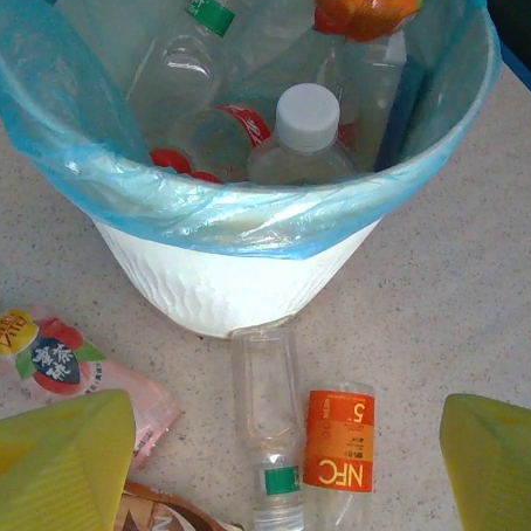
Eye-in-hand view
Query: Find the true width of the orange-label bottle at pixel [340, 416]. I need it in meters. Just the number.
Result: 0.055
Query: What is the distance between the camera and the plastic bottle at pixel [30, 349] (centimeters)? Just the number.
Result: 35.9
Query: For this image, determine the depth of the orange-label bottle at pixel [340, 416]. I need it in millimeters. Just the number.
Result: 377
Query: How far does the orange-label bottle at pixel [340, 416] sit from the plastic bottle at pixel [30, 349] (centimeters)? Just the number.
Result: 25.6
